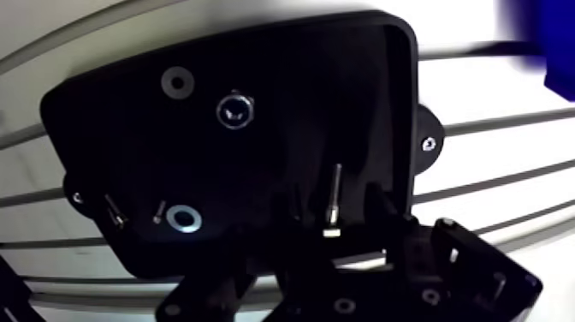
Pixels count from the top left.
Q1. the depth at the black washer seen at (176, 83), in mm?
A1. Looks like 157 mm.

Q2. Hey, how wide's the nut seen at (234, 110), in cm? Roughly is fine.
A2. About 2 cm.

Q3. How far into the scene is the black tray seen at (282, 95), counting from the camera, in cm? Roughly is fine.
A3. 16 cm.

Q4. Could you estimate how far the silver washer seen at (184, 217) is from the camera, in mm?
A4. That's 201 mm.

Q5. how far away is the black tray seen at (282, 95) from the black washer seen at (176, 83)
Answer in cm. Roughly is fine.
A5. 5 cm

